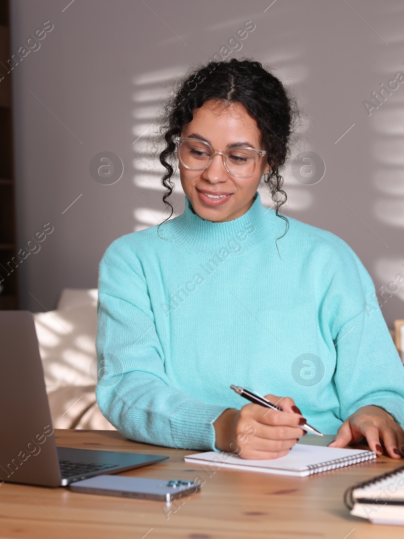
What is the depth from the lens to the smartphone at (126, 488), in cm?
96.9
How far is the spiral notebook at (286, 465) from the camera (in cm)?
110.9
